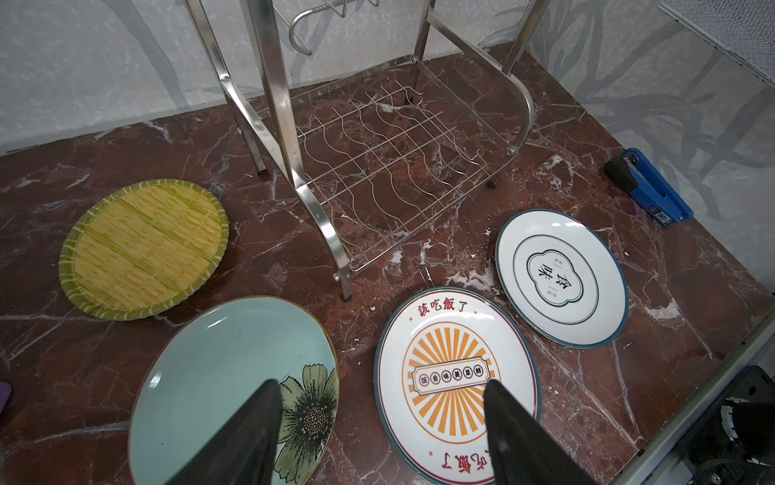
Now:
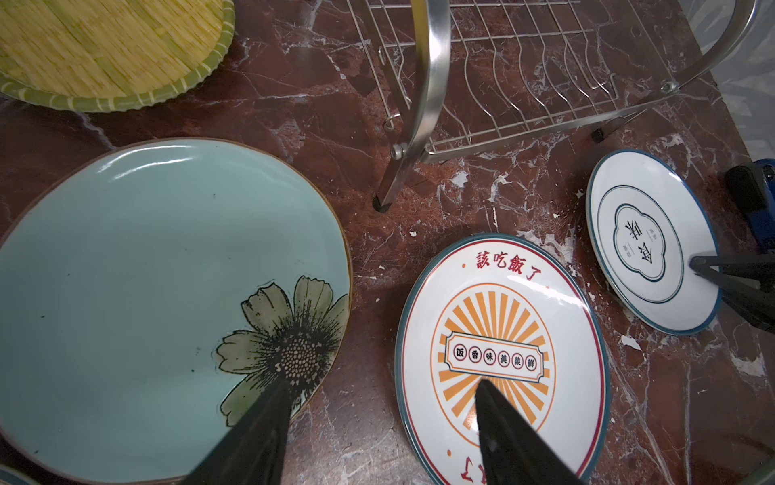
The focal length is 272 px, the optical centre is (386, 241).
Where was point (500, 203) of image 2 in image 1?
[429, 263]
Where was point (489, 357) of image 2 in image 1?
[446, 376]
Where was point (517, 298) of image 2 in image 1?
[457, 327]
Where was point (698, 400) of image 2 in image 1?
[624, 354]
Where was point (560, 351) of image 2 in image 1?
[498, 355]
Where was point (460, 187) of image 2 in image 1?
[398, 263]
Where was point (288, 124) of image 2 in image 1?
[274, 267]
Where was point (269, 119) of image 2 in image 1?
[261, 269]
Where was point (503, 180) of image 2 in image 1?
[427, 245]
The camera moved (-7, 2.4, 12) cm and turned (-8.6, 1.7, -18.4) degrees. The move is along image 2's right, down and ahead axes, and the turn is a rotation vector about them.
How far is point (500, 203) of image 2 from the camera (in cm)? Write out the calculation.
Match in image 1: (429, 263)
Lens distortion: small
Corrected for the turn = (429, 263) rotated by (8.6, -1.7, 18.4) degrees = (418, 234)
Shift in x = 418 - 500 = -82 px
Pixels from centre = 418 - 386 = 32 px
Depth = (focal length * move right - pixels from centre * move ahead) / shift = (272 * (-7) - 32 * 12) / (-82) = (-1904 - 384) / (-82) = -2288 / (-82) = 27.9 cm
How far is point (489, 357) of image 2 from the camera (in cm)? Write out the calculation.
Match in image 1: (446, 376)
Lens distortion: small, but non-square pixels can throw off triangulation
Depth: about 23.4 cm
